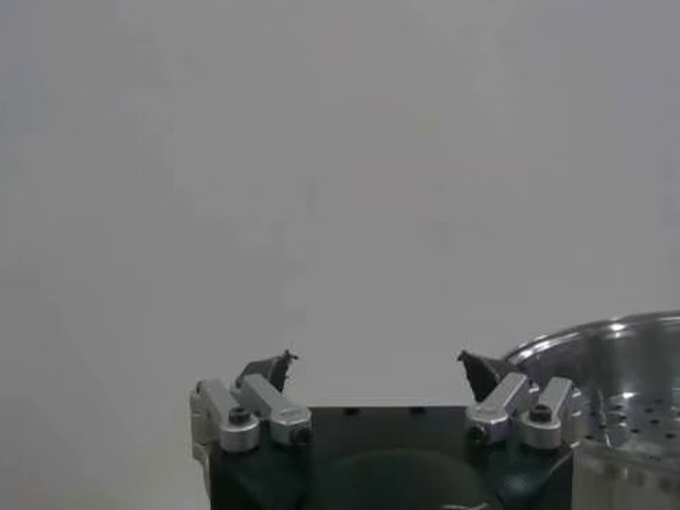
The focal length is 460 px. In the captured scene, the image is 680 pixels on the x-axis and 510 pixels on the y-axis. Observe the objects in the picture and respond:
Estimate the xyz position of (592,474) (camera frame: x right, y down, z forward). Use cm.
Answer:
(12.6, 10.9, 22.2)

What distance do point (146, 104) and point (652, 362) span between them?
0.610m

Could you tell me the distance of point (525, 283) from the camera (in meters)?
0.606

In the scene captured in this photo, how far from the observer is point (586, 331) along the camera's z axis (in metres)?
0.416

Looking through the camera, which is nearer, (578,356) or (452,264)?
(578,356)

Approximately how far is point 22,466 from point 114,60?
522mm

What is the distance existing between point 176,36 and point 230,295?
0.320 meters

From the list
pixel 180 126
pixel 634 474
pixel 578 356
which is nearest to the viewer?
pixel 634 474

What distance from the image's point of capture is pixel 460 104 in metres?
0.578

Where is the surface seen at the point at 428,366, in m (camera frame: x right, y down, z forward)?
(0.120, 0.150, 0.611)

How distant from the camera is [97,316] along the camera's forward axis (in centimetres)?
57.6

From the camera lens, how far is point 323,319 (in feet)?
1.956

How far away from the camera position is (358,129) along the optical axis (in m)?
0.574

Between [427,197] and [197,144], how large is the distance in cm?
29.5

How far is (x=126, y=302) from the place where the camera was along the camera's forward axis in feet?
1.893

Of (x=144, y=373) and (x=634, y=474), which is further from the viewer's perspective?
(x=144, y=373)

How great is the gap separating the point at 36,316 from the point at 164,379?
0.172m

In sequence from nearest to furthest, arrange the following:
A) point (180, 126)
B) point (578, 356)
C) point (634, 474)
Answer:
point (634, 474), point (578, 356), point (180, 126)

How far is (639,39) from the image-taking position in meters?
0.583

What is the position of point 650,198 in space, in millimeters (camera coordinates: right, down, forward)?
(422, -76, 604)

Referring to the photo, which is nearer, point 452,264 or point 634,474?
point 634,474

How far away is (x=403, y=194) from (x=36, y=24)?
47.9 centimetres

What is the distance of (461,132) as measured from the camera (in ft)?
1.909
